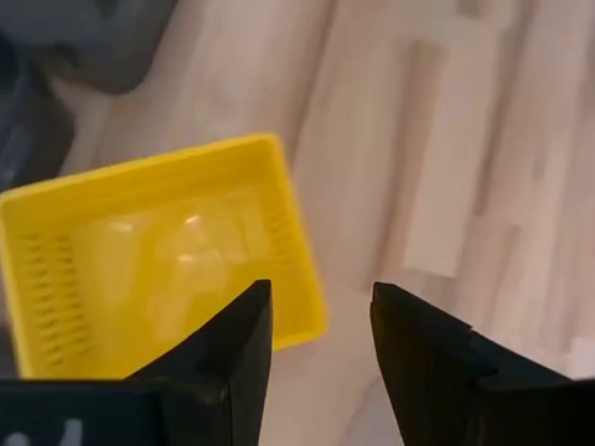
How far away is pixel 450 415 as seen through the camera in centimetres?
6.4

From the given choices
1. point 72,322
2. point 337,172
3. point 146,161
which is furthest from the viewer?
point 337,172

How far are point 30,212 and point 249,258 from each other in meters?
0.133

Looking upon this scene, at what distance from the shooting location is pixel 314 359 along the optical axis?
0.891ft

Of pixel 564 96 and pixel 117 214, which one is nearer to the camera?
pixel 117 214

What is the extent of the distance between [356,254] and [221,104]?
0.476 feet

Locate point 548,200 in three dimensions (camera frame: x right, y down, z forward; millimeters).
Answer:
(192, -18, 309)

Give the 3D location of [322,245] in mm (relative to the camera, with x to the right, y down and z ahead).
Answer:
(18, 16, 283)

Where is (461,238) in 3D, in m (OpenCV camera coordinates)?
(0.121, 0.011, 0.297)

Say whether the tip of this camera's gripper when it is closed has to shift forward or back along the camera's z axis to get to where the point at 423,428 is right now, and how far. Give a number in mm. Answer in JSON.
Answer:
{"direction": "back", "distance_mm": 35}

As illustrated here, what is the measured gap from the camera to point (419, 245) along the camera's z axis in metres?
0.292

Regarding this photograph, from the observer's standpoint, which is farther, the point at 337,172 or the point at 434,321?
the point at 337,172

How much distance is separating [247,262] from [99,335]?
10.7 centimetres

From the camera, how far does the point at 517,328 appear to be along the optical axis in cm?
29.2

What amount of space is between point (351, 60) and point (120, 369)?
27.4 cm

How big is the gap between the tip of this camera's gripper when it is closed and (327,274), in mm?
173

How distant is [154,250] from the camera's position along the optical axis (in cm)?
26.9

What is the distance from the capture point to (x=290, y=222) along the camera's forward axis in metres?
0.229

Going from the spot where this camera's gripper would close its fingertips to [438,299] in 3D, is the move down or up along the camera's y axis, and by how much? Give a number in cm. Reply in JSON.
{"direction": "down", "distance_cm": 3.6}

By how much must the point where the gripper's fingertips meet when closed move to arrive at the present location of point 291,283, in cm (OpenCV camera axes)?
(-1.2, 1.9, 14.6)

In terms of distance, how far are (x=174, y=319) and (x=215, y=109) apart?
5.88 inches

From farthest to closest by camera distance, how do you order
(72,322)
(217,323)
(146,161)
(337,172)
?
1. (337,172)
2. (72,322)
3. (146,161)
4. (217,323)

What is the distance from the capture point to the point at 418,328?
0.075 metres

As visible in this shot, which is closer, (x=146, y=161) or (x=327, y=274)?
(x=146, y=161)

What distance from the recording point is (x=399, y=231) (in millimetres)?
291

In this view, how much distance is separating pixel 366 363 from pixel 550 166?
0.683 ft

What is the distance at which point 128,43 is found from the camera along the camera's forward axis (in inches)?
9.54
